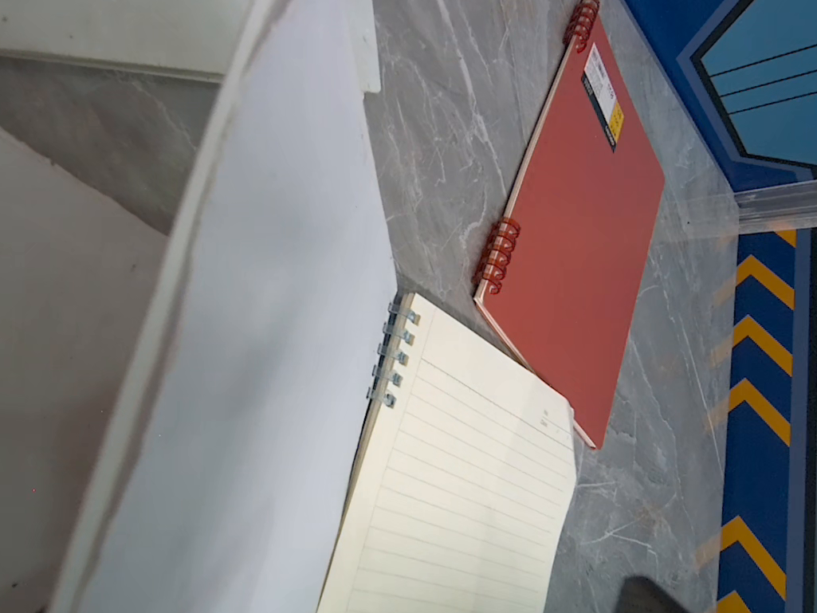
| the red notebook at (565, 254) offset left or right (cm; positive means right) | +14 |
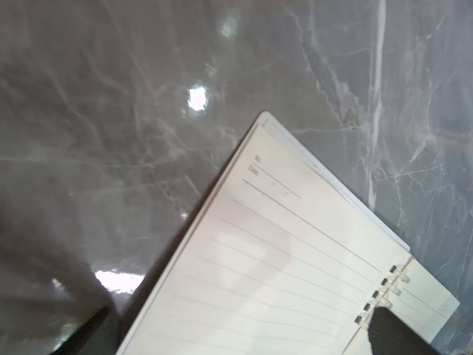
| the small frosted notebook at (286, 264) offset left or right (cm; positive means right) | +2 |
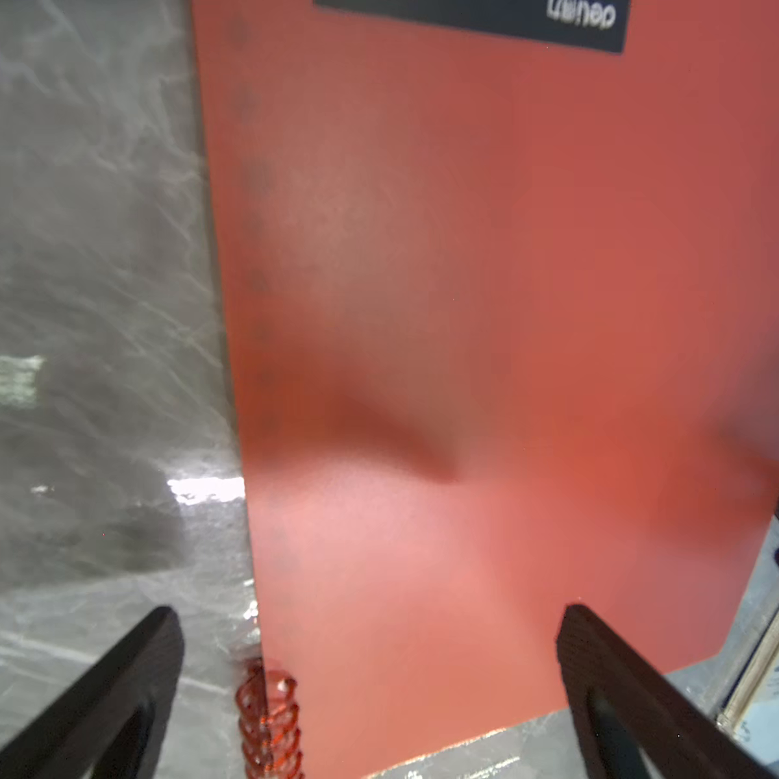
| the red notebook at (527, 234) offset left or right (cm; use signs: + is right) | +4 |
